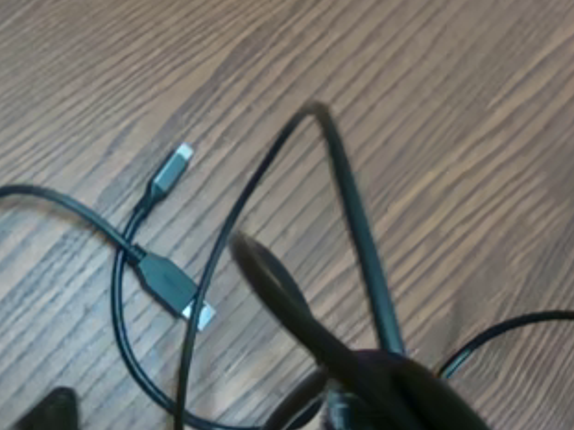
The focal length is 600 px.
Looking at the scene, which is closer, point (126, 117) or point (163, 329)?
point (163, 329)

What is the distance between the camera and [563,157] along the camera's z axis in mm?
360

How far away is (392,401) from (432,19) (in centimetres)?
32.6

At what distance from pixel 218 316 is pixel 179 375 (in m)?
0.032

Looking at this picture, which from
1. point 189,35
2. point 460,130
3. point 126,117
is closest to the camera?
point 126,117

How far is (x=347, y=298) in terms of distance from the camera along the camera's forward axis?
0.965 feet

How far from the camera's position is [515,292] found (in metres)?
0.322

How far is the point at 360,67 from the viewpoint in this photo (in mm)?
343

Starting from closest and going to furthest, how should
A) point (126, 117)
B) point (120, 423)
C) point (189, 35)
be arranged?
1. point (120, 423)
2. point (126, 117)
3. point (189, 35)

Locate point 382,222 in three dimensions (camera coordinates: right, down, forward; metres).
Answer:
(0.048, 0.004, 0.314)

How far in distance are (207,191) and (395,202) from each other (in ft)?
0.323

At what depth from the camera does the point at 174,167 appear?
0.285m

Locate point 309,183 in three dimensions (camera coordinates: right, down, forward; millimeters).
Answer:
(10, -16, 309)

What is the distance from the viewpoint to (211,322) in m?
0.271

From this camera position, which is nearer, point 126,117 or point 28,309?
point 28,309

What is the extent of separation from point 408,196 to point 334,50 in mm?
92

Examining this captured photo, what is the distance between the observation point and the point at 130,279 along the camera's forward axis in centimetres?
26.7

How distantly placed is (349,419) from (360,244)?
22.0cm

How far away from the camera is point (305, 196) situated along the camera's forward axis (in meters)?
0.306

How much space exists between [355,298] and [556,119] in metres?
0.172

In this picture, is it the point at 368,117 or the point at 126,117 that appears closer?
the point at 126,117

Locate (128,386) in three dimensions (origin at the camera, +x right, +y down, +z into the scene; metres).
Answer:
(-0.068, 0.074, 0.252)

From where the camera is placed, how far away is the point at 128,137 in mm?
290
